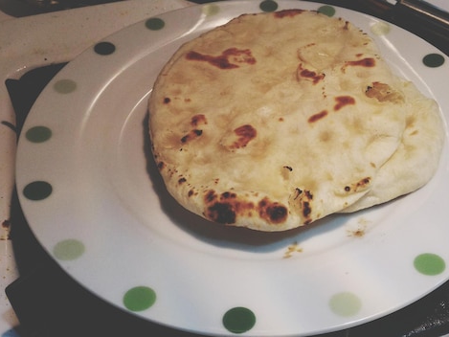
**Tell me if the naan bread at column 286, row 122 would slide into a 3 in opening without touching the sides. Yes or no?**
no

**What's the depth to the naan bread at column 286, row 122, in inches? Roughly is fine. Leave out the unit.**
20

